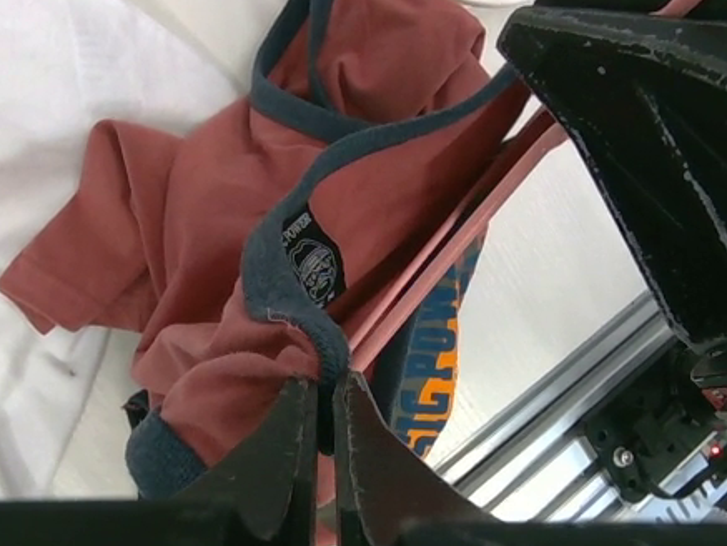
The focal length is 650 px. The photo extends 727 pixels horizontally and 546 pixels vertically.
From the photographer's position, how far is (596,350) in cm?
45.9

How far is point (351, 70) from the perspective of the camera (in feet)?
1.161

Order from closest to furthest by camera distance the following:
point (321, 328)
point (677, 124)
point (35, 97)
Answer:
point (677, 124) < point (321, 328) < point (35, 97)

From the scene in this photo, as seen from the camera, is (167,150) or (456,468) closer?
(167,150)

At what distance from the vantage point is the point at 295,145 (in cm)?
33.6

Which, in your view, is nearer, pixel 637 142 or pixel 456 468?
pixel 637 142

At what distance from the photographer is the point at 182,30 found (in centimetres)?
38.6

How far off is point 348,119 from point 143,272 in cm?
13.0

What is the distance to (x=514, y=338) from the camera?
43.9 cm

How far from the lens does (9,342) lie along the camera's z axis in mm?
323

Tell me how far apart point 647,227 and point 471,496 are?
318 mm

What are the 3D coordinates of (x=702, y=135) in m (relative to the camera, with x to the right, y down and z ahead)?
(0.060, -0.024, 0.119)

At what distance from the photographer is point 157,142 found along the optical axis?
1.040ft

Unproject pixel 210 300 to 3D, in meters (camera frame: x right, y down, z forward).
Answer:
(-0.072, 0.013, 0.302)

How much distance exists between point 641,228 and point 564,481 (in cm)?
34.4

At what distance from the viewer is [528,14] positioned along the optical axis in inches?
5.52

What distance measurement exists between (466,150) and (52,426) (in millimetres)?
273
